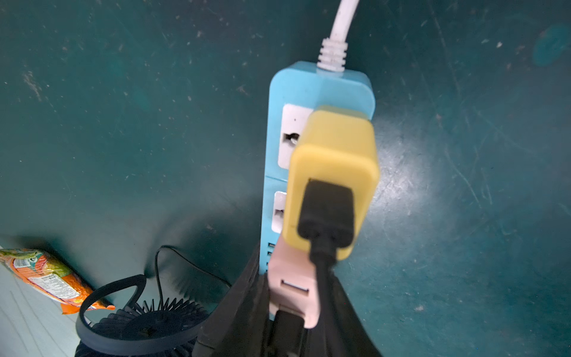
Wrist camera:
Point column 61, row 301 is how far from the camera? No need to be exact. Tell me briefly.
Estimated at 352 millimetres.

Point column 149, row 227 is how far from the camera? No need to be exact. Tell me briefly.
Estimated at 234 millimetres.

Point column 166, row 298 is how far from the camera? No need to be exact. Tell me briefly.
Estimated at 309 millimetres.

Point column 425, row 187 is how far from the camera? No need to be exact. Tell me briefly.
Estimated at 135 millimetres.

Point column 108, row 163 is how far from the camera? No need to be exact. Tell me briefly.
Estimated at 200 millimetres.

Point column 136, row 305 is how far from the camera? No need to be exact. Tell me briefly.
Estimated at 264 millimetres.

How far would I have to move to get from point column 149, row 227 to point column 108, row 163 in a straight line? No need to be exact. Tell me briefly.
Just about 77 millimetres.

